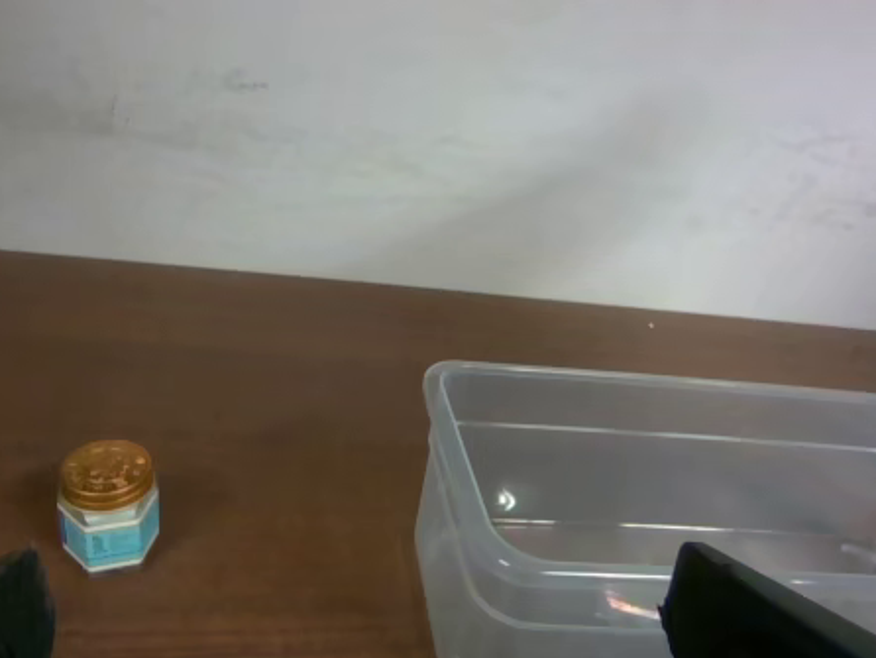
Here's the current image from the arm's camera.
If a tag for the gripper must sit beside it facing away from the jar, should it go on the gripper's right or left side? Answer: right
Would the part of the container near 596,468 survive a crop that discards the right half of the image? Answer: no
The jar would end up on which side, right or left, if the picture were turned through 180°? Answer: right
